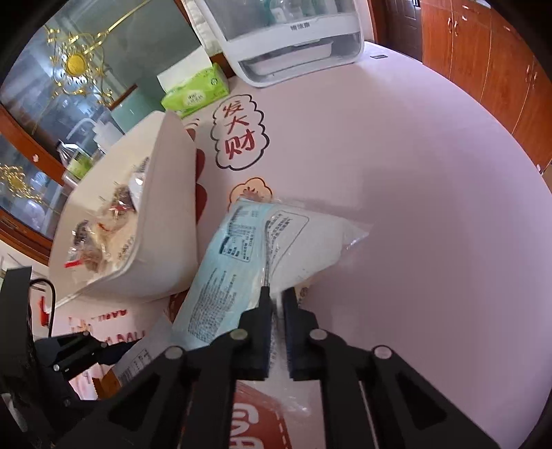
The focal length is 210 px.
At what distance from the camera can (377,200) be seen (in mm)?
170

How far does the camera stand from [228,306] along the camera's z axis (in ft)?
0.45

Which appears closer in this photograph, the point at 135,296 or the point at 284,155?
the point at 135,296

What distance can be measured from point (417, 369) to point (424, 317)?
0.04 m

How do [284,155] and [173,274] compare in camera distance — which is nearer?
[173,274]

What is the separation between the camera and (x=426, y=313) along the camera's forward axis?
0.398 feet

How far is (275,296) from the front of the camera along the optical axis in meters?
0.12

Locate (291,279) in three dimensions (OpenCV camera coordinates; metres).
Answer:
(0.009, 0.025, 0.122)

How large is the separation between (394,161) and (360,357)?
7.38 inches

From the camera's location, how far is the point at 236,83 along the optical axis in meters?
0.37

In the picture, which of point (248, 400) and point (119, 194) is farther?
point (119, 194)

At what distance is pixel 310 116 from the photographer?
242 millimetres

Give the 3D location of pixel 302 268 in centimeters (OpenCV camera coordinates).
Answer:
(1.5, 1.9, 12.3)

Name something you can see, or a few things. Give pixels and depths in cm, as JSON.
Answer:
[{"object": "pale blue snack bag", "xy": [240, 263], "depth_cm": 14.5}]

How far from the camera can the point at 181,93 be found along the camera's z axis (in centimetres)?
31.7

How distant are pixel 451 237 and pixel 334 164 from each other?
0.436 feet

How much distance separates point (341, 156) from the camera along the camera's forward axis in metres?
0.20

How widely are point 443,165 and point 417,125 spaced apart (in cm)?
6.8
